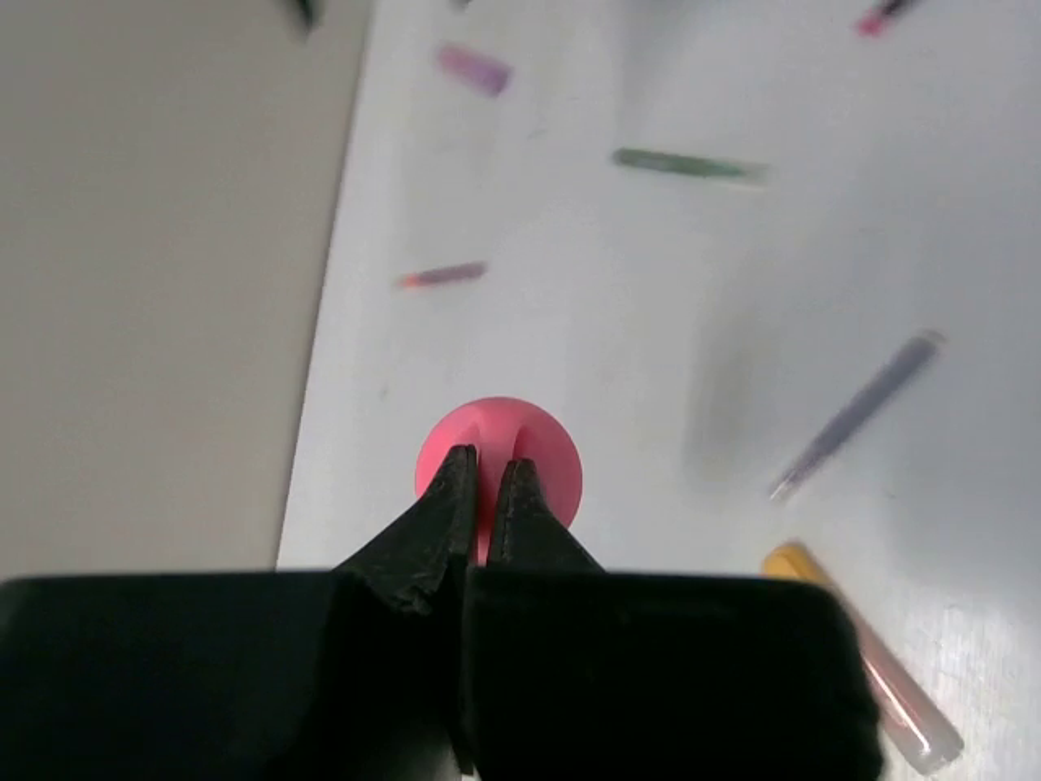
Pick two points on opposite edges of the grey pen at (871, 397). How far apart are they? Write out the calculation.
Real size: about 12.2 cm
Edges: (771, 498), (937, 332)
Size in pixels = sqrt((937 - 771)^2 + (498 - 332)^2) = 235 px
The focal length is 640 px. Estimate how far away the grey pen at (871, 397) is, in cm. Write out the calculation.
Distance = focal length * real size / size in pixels = 640 * 12.2 / 235 = 33.2 cm
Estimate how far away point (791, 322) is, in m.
0.376
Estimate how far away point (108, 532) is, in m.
0.582
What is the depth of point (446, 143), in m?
0.613
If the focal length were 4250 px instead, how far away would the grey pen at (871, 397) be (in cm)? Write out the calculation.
Distance = focal length * real size / size in pixels = 4250 * 12.2 / 235 = 220.6 cm
